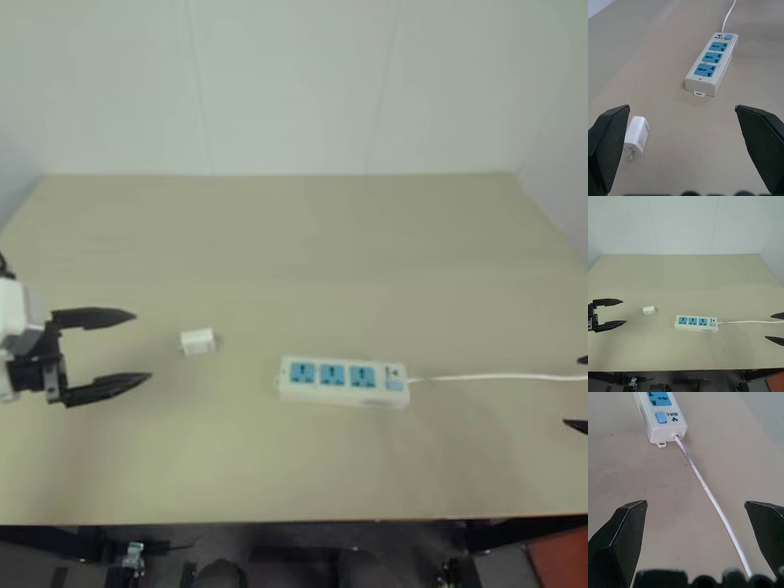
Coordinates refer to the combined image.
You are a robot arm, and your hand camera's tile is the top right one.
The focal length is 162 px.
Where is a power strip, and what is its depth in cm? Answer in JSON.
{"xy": [711, 63], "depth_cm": 31.0}
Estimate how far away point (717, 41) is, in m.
0.357
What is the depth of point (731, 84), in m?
0.310
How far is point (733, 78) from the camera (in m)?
0.320
